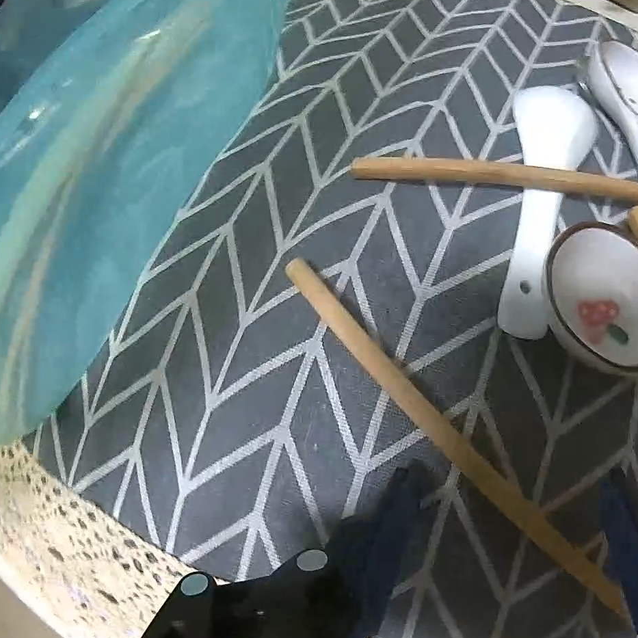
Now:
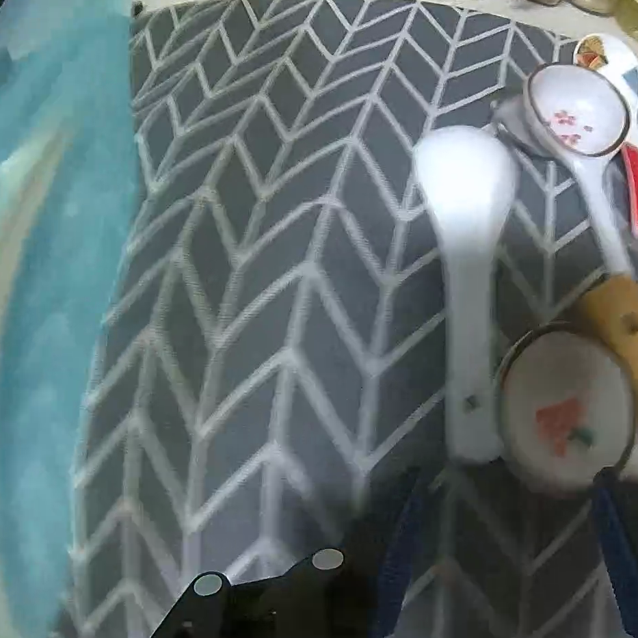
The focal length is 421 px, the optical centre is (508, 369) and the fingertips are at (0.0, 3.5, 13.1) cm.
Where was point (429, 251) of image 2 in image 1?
[513, 154]
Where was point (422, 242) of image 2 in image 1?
[509, 148]
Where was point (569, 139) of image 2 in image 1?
[630, 101]
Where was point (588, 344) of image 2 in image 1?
[628, 245]
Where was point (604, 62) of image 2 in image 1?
out of view
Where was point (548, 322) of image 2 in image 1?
[599, 221]
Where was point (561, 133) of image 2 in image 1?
[624, 95]
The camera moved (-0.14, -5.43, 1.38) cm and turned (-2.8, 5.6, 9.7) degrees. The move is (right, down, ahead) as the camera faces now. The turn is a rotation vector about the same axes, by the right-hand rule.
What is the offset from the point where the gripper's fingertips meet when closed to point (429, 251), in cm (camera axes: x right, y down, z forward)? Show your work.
Match in image 1: (513, 154)
Lens distortion: too large to triangulate
Estimated depth ≈ 14.1 cm
Right of the camera ≈ -2.8 cm
Down from the camera ≈ -4.1 cm
From the fingertips = (right, down, depth) − fingertips = (-2.8, -4.1, 14.1) − (0.0, 3.5, 13.1) = (-2.8, -7.6, 1.0) cm
Between the fingers? no
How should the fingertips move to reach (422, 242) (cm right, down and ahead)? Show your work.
Match in image 1: (509, 148)
Lens distortion: too large to triangulate
Estimated depth ≈ 14.2 cm
Right of the camera ≈ -3.0 cm
Down from the camera ≈ -4.5 cm
From the fingertips = (right, down, depth) − fingertips = (-3.0, -4.5, 14.2) − (0.0, 3.5, 13.1) = (-3.0, -8.0, 1.1) cm
Between the fingers? no
